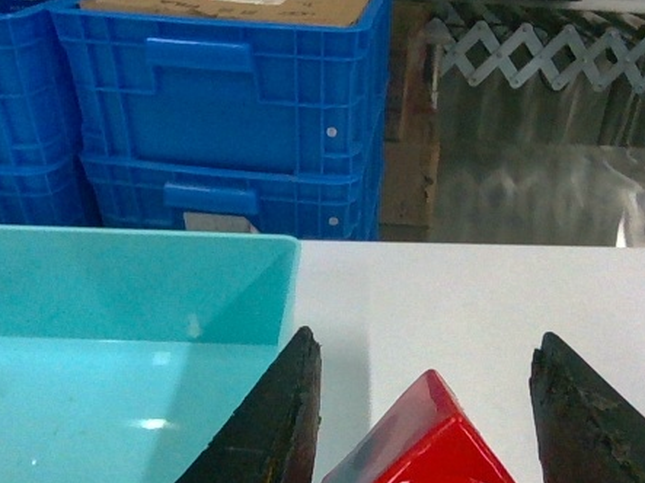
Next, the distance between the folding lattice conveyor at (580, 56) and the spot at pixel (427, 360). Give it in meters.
1.26 m
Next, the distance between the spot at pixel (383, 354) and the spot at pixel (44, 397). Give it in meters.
0.25 m
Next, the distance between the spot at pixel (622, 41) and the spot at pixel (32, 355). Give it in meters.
1.49 m
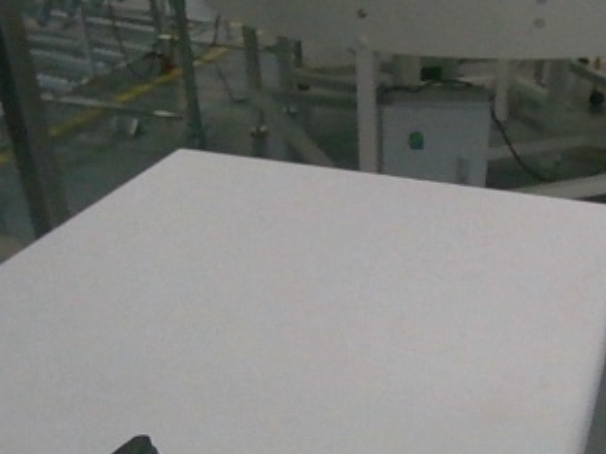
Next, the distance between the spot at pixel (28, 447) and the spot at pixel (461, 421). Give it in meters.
0.26 m
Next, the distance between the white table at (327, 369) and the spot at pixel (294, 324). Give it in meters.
0.06 m
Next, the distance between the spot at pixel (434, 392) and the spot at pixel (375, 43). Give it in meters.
1.33 m
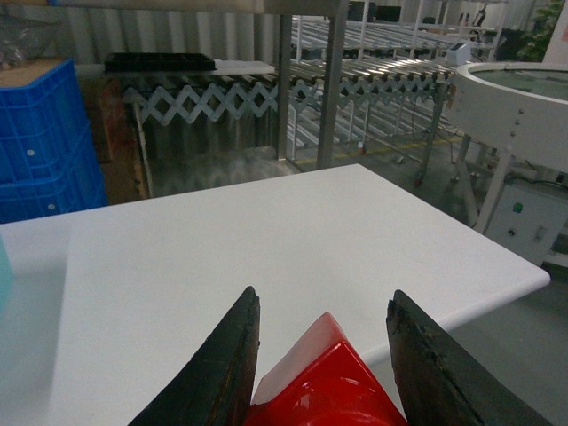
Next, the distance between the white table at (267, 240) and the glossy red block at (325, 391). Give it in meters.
0.53 m
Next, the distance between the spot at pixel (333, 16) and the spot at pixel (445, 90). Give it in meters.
1.55 m
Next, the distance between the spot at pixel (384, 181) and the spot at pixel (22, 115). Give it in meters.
0.71 m
